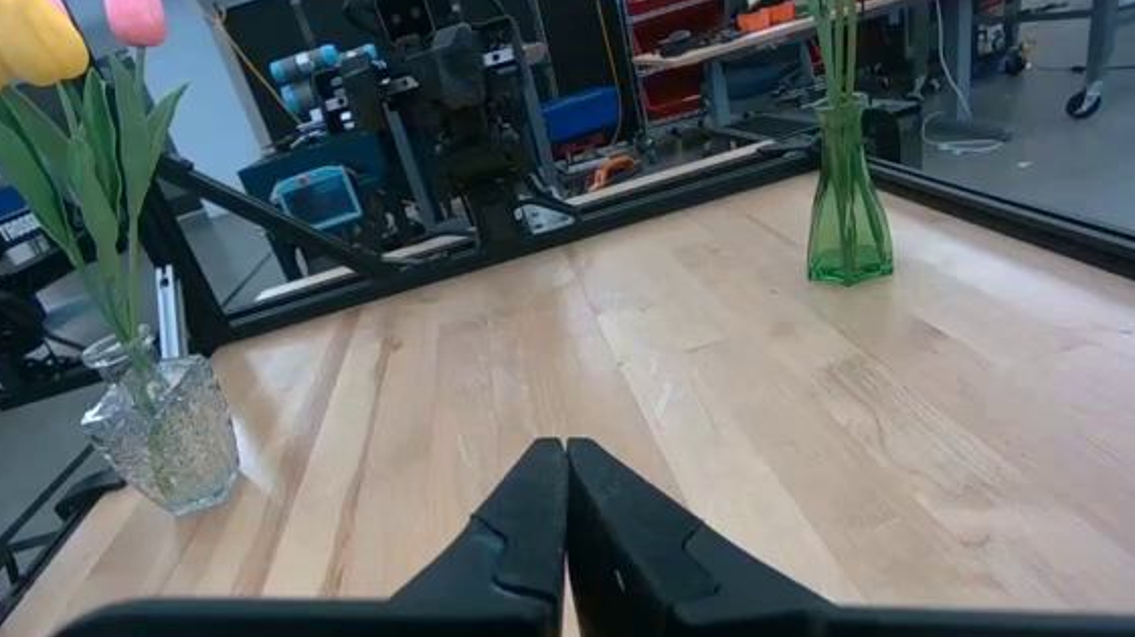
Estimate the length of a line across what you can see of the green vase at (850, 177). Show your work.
True span ≈ 12.6 cm
Opposite edges: (850, 102), (850, 284)
Span in pixels = 284 − 102 = 182 px
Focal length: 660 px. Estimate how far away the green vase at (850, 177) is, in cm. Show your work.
Distance from the camera = focal length × true span / span in pixels = 660 × 12.6 / 182 = 45.7 cm
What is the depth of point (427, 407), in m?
0.492
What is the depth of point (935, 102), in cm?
385.6
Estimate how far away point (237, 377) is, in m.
0.661
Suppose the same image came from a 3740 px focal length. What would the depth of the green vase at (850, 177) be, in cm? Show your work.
Distance from the camera = focal length × true span / span in pixels = 3740 × 12.6 / 182 = 258.9 cm
